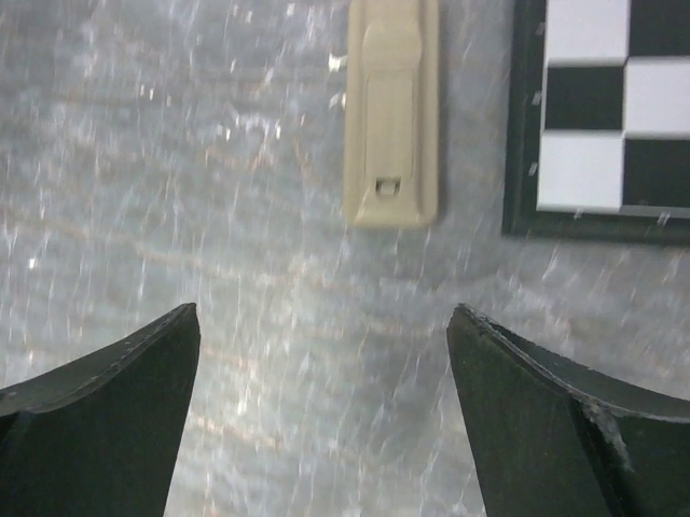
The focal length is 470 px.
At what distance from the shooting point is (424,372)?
242mm

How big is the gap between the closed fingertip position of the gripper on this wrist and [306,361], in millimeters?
111

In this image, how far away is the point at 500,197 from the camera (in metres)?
0.24

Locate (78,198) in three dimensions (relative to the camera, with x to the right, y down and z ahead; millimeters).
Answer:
(-169, -38, 288)

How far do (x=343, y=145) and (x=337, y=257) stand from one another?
0.208ft

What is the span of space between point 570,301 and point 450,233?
0.222 ft

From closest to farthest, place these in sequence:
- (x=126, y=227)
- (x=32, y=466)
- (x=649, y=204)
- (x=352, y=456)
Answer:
(x=32, y=466)
(x=649, y=204)
(x=352, y=456)
(x=126, y=227)

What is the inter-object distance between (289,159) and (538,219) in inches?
5.37

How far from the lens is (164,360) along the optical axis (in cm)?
11.4

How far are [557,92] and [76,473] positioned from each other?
0.24m

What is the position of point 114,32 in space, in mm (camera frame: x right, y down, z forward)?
(-150, -147, 297)

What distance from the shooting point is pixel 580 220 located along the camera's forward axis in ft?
0.71

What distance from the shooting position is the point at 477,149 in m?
0.25

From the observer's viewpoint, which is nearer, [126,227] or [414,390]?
[414,390]

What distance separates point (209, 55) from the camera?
0.930ft

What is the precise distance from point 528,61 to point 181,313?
7.99 inches

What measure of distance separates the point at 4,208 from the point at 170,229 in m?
0.12

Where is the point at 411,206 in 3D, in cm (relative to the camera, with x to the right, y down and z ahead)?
(3.2, -2.6, 23.1)

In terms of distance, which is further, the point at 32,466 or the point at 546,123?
the point at 546,123

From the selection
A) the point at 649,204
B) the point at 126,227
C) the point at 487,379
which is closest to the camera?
the point at 487,379

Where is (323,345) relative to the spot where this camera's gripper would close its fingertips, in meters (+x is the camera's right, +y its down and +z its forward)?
(-0.005, 0.030, 0.103)

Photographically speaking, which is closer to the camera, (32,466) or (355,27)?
(32,466)

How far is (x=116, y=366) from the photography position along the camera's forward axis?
91mm

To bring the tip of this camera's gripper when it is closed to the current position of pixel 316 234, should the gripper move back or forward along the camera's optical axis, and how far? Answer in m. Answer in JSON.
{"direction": "forward", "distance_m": 0.110}

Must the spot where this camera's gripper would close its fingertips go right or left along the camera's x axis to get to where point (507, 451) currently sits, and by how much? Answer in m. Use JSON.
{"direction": "right", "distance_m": 0.042}

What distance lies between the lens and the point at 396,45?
0.24 meters

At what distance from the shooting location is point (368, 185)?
23.5cm
